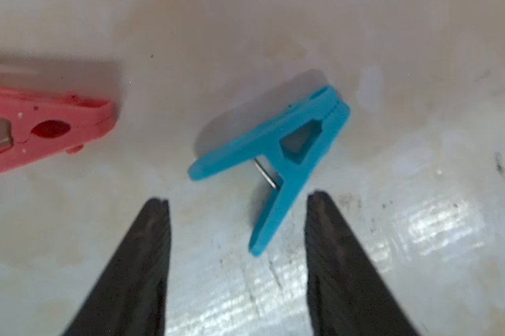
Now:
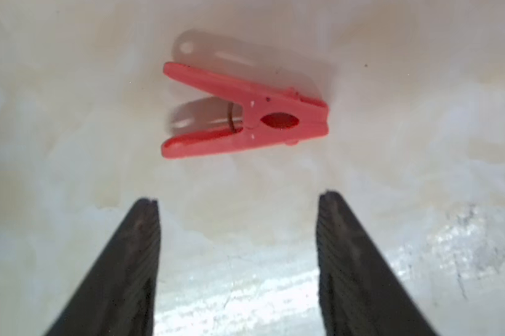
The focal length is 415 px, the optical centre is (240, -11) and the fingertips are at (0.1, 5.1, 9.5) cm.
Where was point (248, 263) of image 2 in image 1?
[57, 286]
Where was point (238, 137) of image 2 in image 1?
[10, 154]
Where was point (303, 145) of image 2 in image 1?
[89, 151]
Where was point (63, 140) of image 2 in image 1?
out of view
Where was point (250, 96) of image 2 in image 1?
[18, 108]
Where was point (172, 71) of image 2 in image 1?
out of view
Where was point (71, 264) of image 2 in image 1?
out of view
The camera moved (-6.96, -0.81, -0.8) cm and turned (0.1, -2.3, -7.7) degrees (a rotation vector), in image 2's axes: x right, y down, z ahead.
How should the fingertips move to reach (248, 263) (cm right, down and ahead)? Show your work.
Match in image 1: (57, 286)
Lens distortion: small
Without the rotation = (57, 286) rotated by (-0.1, 2.3, 7.7) degrees = (39, 256)
Disparity in x = 39 − 248 = -209 px
Pixels from centre = 39 − 240 = -201 px
Depth = (focal length × move right − pixels from centre × move ahead) / disparity = (415 × (-6.96) − (-201) × (-0.8)) / (-209) = (-2888.4 − 160.8) / (-209) = -3049.2 / (-209) = 14.6 cm
Right of the camera ≈ 0.3 cm
Down from the camera ≈ 9.0 cm
From the fingertips = (right, down, depth) − fingertips = (0.3, 9.0, 14.6) − (0.1, 5.1, 9.5) = (0.2, 3.9, 5.1) cm
Is that point where the fingertips would close? no
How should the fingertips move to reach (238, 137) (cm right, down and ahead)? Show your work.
Match in image 1: (10, 154)
Lens distortion: small
Without the rotation = (10, 154) rotated by (-0.1, 2.3, 7.7) degrees = (12, 121)
Disparity in x = 12 − 238 = -226 px
Pixels from centre = 12 − 240 = -228 px
Depth = (focal length × move right − pixels from centre × move ahead) / disparity = (415 × (-6.96) − (-228) × (-0.8)) / (-226) = (-2888.4 − 182.4) / (-226) = -3070.8 / (-226) = 13.6 cm
Right of the camera ≈ 0.0 cm
Down from the camera ≈ 4.5 cm
From the fingertips = (right, down, depth) − fingertips = (0.0, 4.5, 13.6) − (0.1, 5.1, 9.5) = (-0.1, -0.6, 4.1) cm
Is that point where the fingertips would close? no
